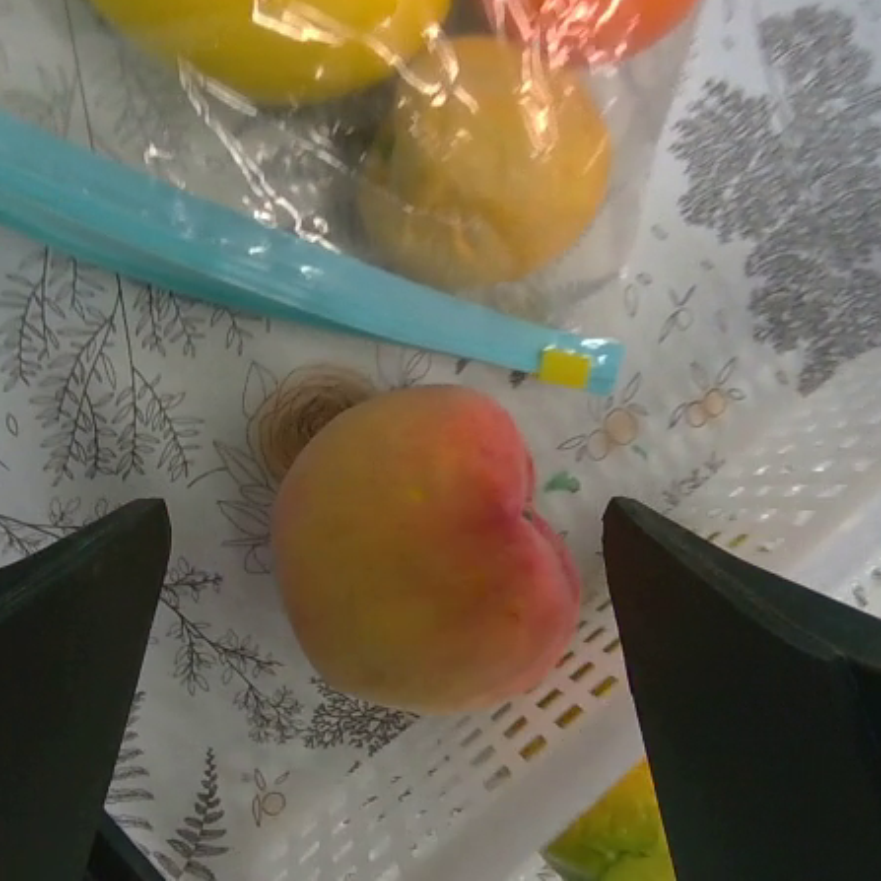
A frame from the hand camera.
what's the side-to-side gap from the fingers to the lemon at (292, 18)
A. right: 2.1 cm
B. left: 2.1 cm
B
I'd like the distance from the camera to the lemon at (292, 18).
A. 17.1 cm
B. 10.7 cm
A
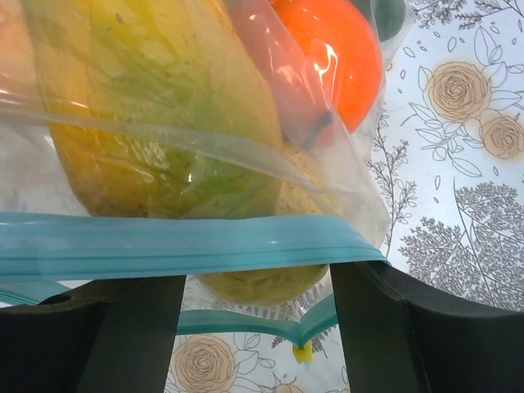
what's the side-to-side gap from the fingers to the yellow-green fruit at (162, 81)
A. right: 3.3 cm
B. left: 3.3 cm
B
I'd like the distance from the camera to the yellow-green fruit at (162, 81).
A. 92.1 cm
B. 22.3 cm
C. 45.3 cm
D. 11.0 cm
D
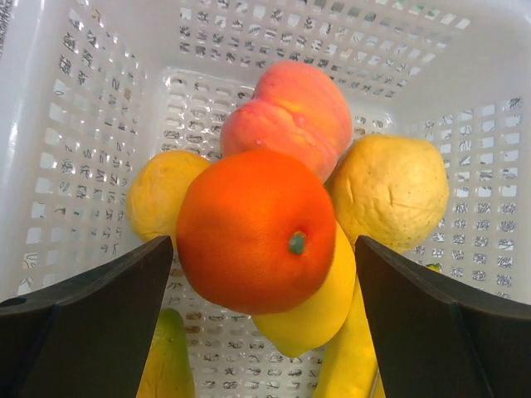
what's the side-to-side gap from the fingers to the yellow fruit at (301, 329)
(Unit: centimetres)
right: 2.0 cm
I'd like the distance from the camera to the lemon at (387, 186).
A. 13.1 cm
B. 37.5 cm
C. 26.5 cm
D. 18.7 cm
D
